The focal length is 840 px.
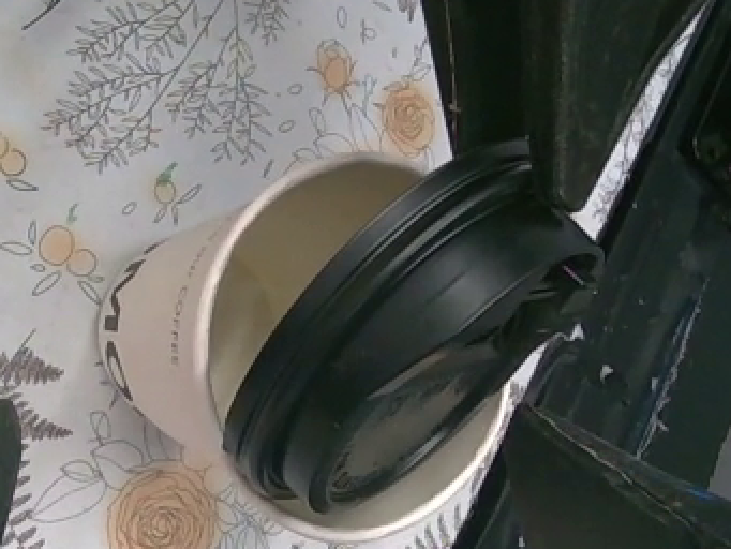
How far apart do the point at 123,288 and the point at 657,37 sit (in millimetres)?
161

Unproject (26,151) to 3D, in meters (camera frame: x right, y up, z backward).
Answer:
(-0.108, 0.040, -0.260)

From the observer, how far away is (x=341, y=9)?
0.341m

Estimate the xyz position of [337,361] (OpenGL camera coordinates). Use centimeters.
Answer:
(-0.5, -1.4, -13.9)

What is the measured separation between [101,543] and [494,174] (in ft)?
0.605

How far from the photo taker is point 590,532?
0.380ft

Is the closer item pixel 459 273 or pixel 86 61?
pixel 459 273

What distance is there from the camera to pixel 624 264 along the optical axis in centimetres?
42.5

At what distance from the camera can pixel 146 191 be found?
0.928 feet

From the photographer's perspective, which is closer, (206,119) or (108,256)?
(108,256)

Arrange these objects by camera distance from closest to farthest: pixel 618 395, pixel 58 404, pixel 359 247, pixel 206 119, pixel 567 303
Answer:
pixel 359 247 < pixel 567 303 < pixel 58 404 < pixel 206 119 < pixel 618 395

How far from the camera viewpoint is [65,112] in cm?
27.0

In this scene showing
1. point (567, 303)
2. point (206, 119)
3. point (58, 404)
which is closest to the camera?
point (567, 303)

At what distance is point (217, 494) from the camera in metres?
0.284

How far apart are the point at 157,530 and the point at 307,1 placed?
0.206 metres

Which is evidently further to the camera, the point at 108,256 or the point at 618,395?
the point at 618,395

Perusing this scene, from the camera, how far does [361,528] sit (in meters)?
0.182

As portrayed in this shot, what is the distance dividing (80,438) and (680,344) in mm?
308

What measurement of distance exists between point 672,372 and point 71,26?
1.058 feet

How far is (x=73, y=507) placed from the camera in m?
0.255

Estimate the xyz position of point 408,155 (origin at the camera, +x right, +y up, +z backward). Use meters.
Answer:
(0.017, 0.048, -0.352)

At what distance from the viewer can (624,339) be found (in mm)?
419

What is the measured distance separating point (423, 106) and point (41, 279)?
0.177 metres
